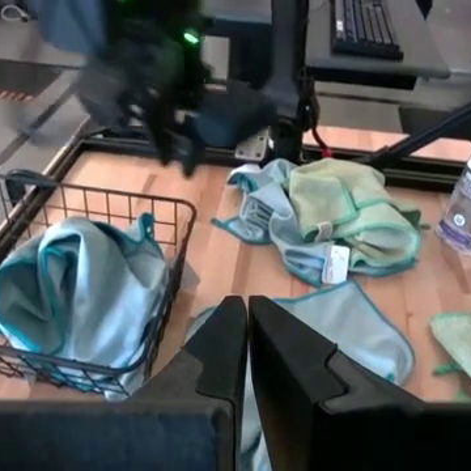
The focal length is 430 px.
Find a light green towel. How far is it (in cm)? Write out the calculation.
Pixel: (349, 213)
Edges: (289, 176), (417, 249)
Size in pixels = √((417 − 289)² + (249 − 176)²) = 147 px
Physical size ≈ 19.9 cm
Depth = focal length × physical size / size in pixels = 430 × 19.9 / 147 = 58.2 cm
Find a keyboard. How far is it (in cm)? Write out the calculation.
Pixel: (364, 32)
Edges: (332, 30), (393, 30)
Size in pixels = 393 − 332 = 61 px
Physical size ≈ 15.1 cm
Depth = focal length × physical size / size in pixels = 430 × 15.1 / 61 = 106.4 cm
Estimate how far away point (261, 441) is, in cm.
40.4
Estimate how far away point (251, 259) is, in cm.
59.2
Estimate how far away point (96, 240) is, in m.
0.43
